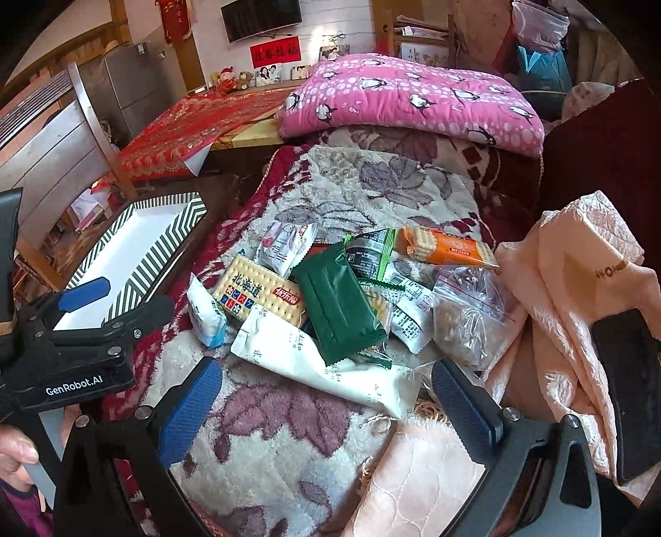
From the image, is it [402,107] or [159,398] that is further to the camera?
[402,107]

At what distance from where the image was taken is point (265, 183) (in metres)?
0.445

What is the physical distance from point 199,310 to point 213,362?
0.462ft

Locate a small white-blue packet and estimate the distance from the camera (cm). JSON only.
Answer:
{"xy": [205, 316], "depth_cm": 21.6}

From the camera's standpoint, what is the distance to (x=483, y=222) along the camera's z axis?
1.133 feet

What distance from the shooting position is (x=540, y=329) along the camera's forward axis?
17.6 centimetres

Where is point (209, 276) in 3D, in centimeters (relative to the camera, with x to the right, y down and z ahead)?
(-14.9, -1.1, 30.0)

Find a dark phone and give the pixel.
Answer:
[632,393]

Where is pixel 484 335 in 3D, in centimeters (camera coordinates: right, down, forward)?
(13.5, 4.2, 18.3)

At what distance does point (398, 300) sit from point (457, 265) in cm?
8.6

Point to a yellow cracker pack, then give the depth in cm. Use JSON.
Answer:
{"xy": [259, 294], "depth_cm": 23.7}

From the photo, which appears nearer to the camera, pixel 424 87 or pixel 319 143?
pixel 424 87

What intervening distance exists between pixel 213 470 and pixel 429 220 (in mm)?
394

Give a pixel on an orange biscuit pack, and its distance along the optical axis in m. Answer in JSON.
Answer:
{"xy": [450, 247], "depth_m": 0.260}

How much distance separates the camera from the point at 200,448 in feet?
0.566

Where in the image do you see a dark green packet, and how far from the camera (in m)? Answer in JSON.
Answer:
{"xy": [341, 304], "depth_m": 0.204}

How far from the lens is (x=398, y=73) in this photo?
0.386m

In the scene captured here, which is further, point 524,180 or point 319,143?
point 319,143

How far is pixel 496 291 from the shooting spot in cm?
21.3

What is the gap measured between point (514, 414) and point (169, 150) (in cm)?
100.9

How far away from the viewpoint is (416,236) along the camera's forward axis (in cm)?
27.3

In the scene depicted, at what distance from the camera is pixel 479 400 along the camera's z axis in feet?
0.233

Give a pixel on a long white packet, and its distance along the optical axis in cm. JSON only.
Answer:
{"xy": [319, 365], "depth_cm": 19.3}
